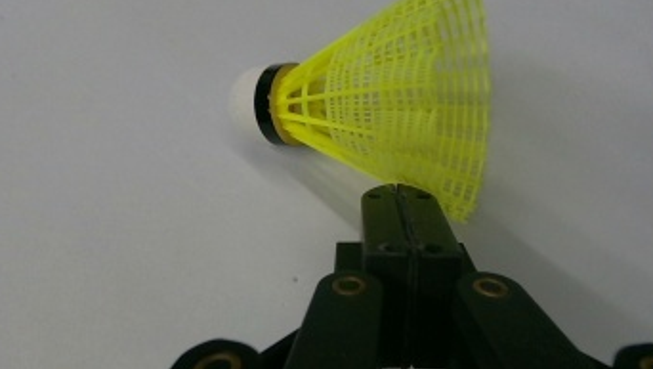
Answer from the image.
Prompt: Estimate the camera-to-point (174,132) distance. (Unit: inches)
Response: The camera is 6.2 inches from point (174,132).

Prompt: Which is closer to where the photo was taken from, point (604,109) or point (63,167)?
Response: Point (604,109) sits closer.

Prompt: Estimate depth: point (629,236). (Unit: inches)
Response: 4.4 inches or so.

